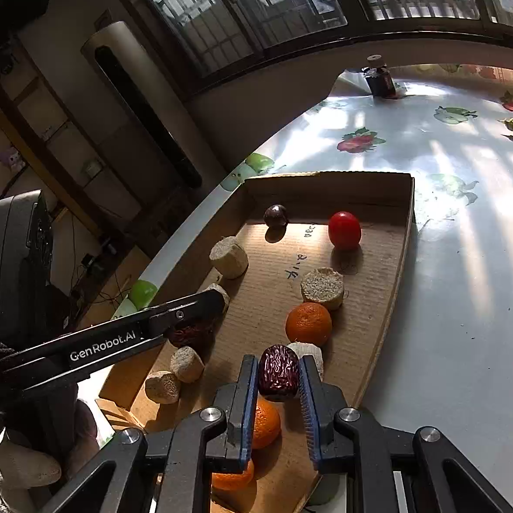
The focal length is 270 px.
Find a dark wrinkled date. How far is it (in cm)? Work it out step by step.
Location: (279, 360)
Edge pixels: (278, 344), (278, 401)
Apparent size = 401 - 344 = 57 px
Physical size ≈ 2.6 cm
Distance from the camera = focal length × physical size / apparent size = 270 × 2.6 / 57 = 12.3 cm
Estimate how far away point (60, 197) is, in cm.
129.1
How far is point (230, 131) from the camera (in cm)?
162.6
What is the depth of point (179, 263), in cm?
26.3
